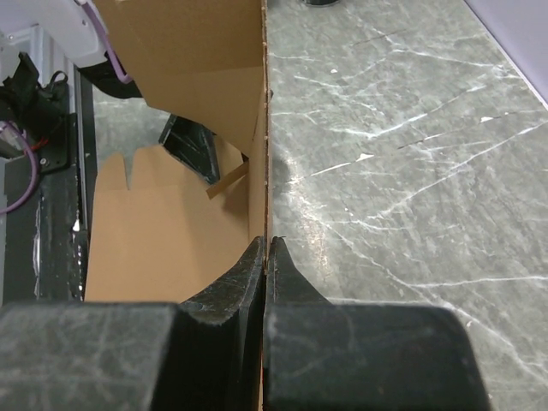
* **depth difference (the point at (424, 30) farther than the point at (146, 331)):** 56.2 centimeters
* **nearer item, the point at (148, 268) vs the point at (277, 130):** the point at (148, 268)
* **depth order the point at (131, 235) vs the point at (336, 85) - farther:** the point at (336, 85)
